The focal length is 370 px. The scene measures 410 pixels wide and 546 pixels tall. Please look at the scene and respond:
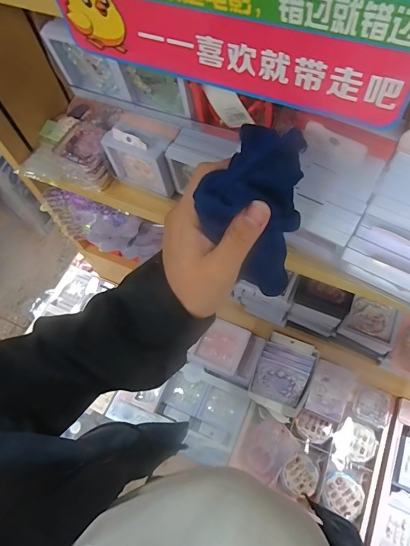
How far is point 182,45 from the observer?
283 mm

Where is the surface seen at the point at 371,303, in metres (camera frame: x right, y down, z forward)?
(0.303, 0.055, 0.656)

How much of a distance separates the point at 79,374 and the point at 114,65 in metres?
0.34

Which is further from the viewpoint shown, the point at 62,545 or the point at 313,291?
the point at 313,291

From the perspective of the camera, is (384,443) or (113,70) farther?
(384,443)

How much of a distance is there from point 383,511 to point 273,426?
10.26 inches

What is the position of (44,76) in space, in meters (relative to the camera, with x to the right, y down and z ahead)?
(-0.253, -0.314, 0.593)

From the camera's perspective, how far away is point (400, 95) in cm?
23.8

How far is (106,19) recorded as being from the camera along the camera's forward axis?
0.30m

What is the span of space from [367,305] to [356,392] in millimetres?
256

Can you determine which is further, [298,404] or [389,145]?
[298,404]

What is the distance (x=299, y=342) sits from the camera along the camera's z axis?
2.537 ft

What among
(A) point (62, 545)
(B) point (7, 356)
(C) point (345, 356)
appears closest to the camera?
(A) point (62, 545)

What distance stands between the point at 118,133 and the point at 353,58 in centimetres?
33.5

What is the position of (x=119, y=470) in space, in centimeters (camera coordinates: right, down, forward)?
(-9.0, 21.1, 40.6)

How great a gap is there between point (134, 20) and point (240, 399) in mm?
764

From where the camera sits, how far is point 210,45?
0.27m

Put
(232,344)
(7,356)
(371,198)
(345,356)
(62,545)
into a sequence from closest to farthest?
1. (62,545)
2. (371,198)
3. (7,356)
4. (345,356)
5. (232,344)

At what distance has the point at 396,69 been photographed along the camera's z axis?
0.743 feet

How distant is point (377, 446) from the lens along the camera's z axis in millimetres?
771

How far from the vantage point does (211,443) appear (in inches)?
32.52

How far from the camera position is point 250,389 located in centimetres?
83.2

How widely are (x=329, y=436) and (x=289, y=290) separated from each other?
0.37 meters
